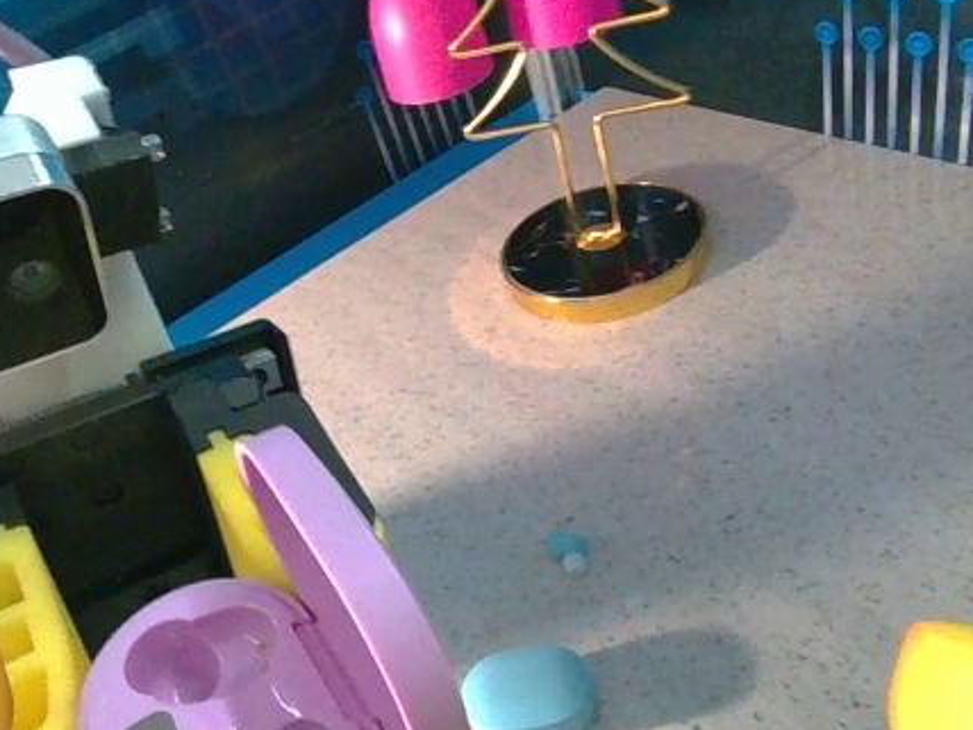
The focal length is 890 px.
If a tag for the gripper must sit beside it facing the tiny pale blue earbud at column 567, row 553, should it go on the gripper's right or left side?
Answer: Right
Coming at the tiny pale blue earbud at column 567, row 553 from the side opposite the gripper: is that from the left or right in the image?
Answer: Right
